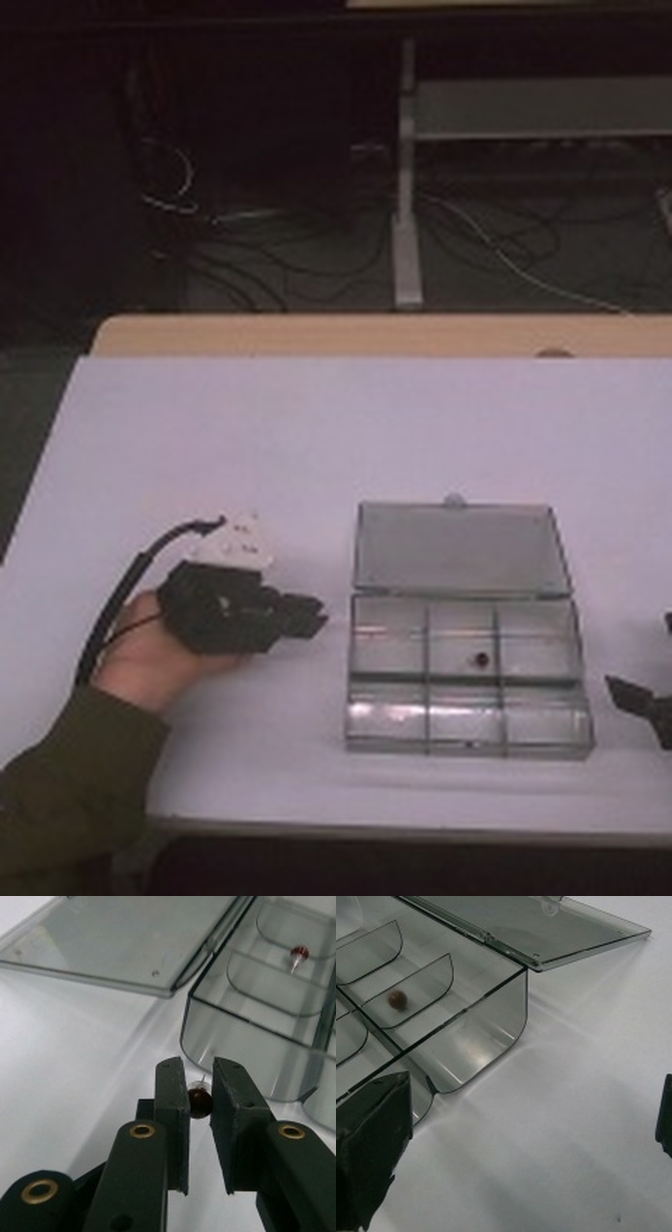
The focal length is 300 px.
Query: camera to the pin @ (297, 953) distance pls
[A] 28.6 centimetres [B] 20.2 centimetres
Result: B
Query: Say whether the box wall @ (238, 1044) is located less than 20 centimetres from the camera that shot this.
[A] No [B] Yes
Result: B
Query: I want to know how far point (156, 1021) is from the camera.
[A] 16.7 centimetres [B] 8.3 centimetres
Result: A
Query: Depth reading at point (100, 1021)?
[A] 8.4 centimetres [B] 16.3 centimetres
Result: B
